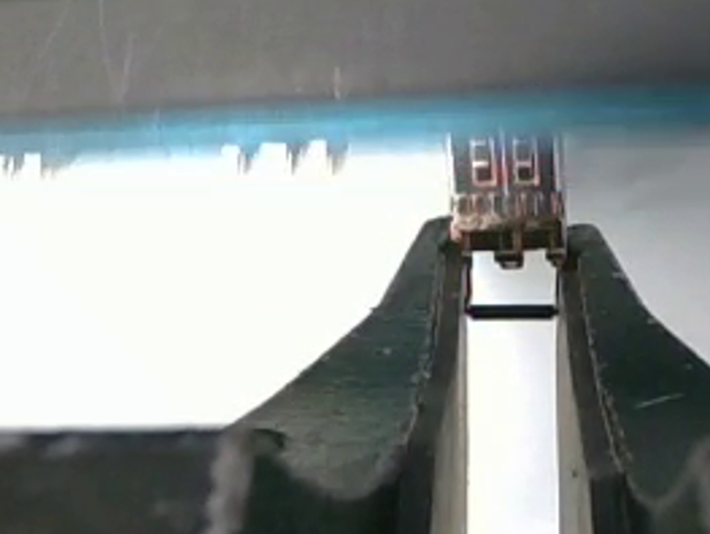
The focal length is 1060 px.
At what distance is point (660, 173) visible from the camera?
14.7 cm

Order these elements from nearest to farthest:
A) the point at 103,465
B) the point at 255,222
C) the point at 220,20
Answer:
1. the point at 103,465
2. the point at 220,20
3. the point at 255,222

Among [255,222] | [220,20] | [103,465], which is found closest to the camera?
[103,465]

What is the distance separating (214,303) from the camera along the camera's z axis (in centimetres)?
17.7

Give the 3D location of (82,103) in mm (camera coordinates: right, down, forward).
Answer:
(-30, -18, 122)

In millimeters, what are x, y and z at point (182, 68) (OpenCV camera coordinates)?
(-18, -22, 116)

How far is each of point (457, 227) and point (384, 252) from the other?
0.031 m

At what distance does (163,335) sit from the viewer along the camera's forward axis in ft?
0.598

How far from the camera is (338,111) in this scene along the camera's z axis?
11.3 centimetres

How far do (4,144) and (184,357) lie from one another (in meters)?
0.064

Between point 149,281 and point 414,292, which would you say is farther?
point 149,281

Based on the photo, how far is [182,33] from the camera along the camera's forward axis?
11.5 centimetres

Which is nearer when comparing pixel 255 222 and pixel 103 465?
pixel 103 465

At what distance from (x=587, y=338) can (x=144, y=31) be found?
0.057 m

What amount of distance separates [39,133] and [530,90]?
0.185 ft

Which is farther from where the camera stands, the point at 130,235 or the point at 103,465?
the point at 130,235

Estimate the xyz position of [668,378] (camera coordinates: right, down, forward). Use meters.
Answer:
(0.027, 0.010, 0.090)

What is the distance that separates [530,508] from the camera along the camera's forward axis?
0.176m

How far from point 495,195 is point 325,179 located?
1.64 inches

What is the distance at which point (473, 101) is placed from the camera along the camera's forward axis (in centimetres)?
10.8

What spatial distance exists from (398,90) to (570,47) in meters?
0.019

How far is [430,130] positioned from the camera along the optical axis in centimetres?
11.1

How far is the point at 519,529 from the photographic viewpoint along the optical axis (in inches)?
7.01
